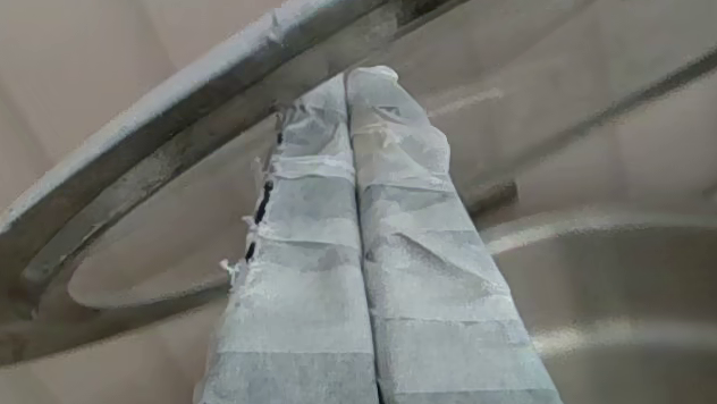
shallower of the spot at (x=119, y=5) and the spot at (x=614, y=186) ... the spot at (x=119, y=5)
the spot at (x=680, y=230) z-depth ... 38.3 cm
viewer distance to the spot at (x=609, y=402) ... 39.5 cm
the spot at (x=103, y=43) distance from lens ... 32.8 cm
